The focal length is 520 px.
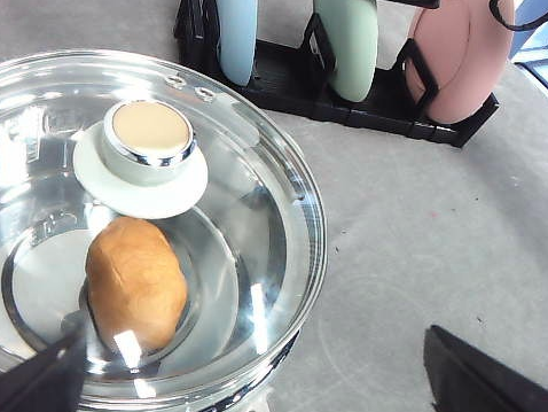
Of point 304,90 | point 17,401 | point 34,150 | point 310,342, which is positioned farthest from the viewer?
point 304,90

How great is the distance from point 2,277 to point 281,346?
0.202 metres

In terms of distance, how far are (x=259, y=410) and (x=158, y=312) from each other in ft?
0.272

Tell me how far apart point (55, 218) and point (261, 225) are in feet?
0.512

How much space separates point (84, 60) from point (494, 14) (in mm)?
445

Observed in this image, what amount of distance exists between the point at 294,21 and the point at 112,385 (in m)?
0.683

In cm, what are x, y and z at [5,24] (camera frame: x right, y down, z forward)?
(-29.1, -19.6, 56.6)

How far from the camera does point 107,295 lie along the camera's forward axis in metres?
0.316

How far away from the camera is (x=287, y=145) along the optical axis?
14.88 inches

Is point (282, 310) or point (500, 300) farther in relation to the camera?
point (500, 300)

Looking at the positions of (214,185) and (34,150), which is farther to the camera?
(214,185)

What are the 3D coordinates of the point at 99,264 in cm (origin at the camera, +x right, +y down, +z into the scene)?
(-10.9, 3.6, 32.1)

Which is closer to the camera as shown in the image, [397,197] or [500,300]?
[500,300]

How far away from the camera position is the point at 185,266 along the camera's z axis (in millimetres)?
417

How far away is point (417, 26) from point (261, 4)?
0.787 ft

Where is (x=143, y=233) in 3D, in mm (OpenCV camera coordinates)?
(-85, 18, 338)

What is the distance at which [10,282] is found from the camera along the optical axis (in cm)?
35.3

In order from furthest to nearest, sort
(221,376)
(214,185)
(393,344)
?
(393,344) → (214,185) → (221,376)

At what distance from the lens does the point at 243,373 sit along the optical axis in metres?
0.271

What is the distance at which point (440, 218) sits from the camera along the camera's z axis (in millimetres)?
634

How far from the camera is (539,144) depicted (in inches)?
33.32

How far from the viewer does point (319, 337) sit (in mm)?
465

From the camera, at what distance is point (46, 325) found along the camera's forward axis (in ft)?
1.144
